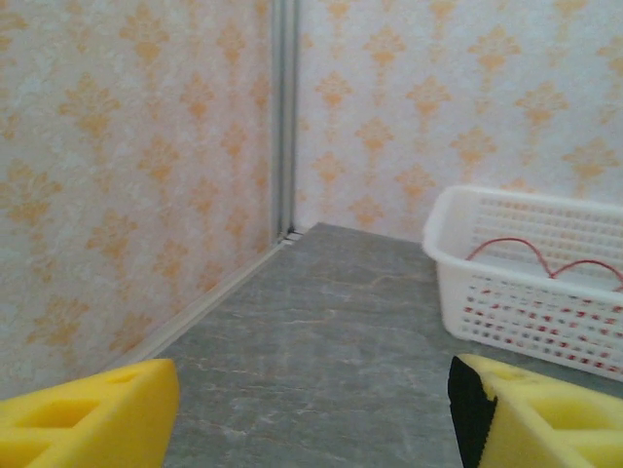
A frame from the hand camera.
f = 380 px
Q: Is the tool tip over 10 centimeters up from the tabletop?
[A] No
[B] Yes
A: [B] Yes
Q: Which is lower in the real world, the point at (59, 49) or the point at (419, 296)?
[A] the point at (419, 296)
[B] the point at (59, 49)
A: [A] the point at (419, 296)
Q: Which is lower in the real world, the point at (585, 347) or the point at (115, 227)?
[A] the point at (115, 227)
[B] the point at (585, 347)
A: [B] the point at (585, 347)
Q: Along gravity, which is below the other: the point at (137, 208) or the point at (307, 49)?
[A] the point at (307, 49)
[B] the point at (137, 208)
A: [B] the point at (137, 208)
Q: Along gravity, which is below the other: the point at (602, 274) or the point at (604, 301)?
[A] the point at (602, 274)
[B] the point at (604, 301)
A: [A] the point at (602, 274)
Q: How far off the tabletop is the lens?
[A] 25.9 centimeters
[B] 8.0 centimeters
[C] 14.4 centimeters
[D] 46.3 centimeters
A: [A] 25.9 centimeters
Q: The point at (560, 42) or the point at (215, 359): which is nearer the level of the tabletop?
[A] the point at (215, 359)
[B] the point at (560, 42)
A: [A] the point at (215, 359)
